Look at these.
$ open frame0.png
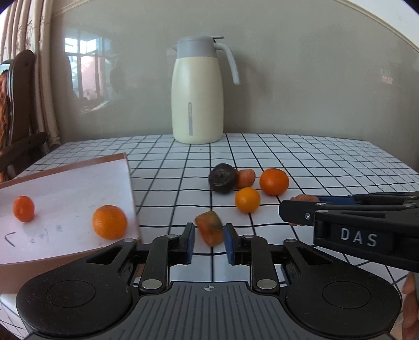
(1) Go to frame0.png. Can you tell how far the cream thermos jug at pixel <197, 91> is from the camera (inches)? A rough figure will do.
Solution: roughly 16 inches
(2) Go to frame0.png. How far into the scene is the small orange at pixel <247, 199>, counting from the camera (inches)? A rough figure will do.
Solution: roughly 9 inches
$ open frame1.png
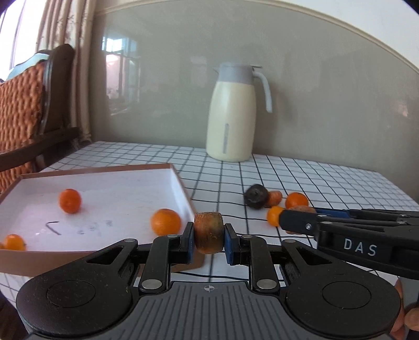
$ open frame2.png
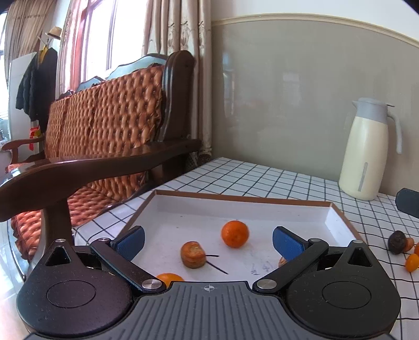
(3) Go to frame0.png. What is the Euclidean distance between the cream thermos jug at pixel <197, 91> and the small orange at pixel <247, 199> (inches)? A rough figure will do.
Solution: roughly 12 inches
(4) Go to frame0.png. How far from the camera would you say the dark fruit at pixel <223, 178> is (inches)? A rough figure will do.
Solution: roughly 11 inches
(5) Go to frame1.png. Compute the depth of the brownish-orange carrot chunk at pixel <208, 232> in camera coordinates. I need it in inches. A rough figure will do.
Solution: roughly 5 inches
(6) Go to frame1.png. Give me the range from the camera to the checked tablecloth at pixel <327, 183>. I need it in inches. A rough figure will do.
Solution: roughly 18 inches
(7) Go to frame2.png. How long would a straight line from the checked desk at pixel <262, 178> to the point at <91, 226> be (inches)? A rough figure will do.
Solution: roughly 18 inches
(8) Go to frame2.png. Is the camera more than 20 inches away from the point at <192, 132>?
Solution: yes
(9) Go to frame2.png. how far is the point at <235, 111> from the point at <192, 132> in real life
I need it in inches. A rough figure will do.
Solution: roughly 7 inches
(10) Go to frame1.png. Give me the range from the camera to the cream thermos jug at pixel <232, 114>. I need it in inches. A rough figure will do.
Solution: roughly 19 inches
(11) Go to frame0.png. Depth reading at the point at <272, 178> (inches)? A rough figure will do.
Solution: roughly 10 inches
